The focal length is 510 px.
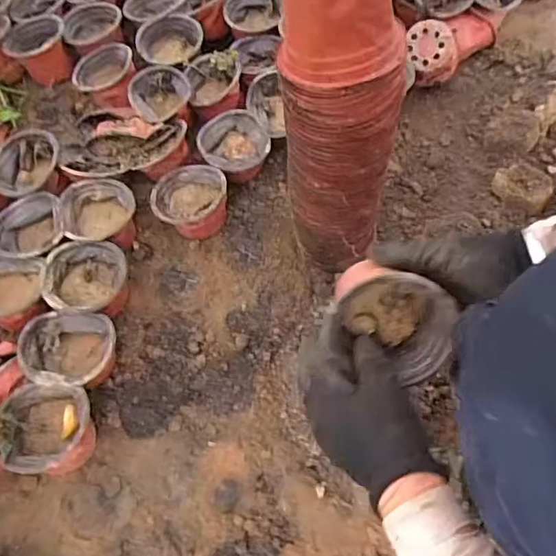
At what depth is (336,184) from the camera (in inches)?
18.59

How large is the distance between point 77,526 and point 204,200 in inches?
16.30

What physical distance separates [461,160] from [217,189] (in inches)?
13.84

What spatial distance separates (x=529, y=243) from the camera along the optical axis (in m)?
0.380

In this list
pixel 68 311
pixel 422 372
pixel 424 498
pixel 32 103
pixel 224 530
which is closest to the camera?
pixel 424 498

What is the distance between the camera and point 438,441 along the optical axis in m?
0.557

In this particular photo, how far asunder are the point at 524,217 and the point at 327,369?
0.414m

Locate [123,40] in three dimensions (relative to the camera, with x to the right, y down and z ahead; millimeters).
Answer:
(-257, -395, 840)

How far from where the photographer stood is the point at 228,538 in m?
0.525

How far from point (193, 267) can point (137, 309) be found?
0.092 metres

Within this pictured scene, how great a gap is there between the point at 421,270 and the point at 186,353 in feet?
1.087

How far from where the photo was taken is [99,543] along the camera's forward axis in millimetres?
534

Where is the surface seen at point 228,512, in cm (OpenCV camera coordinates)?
(-5.2, 24.9, 53.7)

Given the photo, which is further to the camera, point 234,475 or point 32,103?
point 32,103

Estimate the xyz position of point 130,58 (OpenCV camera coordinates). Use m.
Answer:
(-0.225, -0.336, 0.774)

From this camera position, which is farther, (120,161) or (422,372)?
(120,161)

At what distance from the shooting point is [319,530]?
52.7cm

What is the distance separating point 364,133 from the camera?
419mm

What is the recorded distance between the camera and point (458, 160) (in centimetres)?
73.0

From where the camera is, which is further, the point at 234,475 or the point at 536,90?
the point at 536,90

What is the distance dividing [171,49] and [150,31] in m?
0.040

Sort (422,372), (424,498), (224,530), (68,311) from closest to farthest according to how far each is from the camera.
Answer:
(424,498) < (422,372) < (224,530) < (68,311)

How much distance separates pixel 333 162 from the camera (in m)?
0.446
